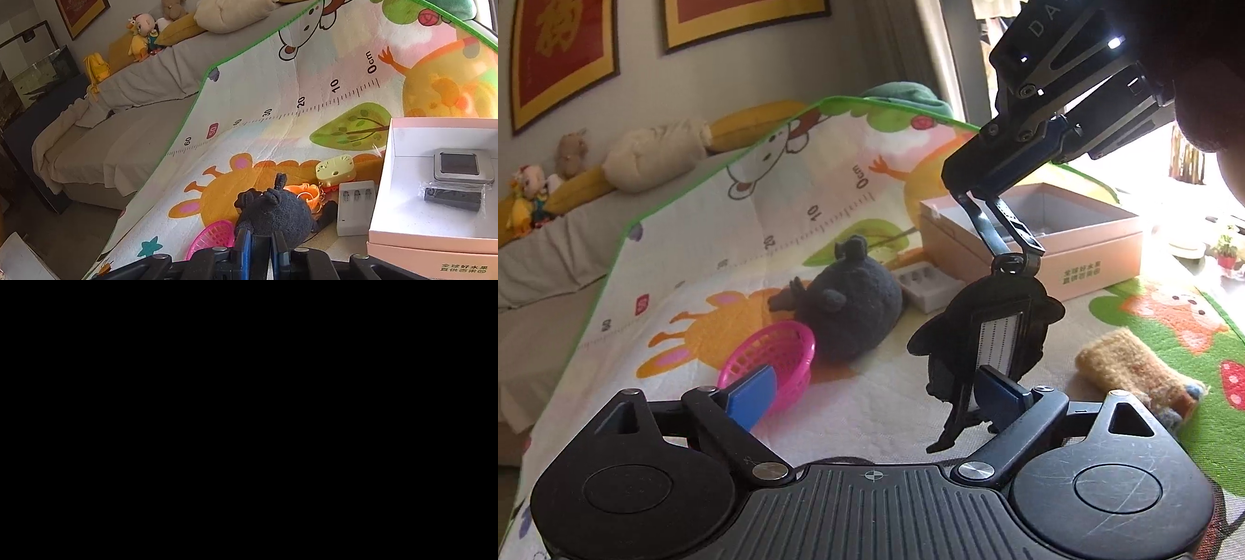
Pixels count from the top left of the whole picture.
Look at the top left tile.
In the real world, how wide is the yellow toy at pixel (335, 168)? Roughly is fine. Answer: 6 centimetres.
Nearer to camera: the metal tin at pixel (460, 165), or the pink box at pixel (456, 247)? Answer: The pink box.
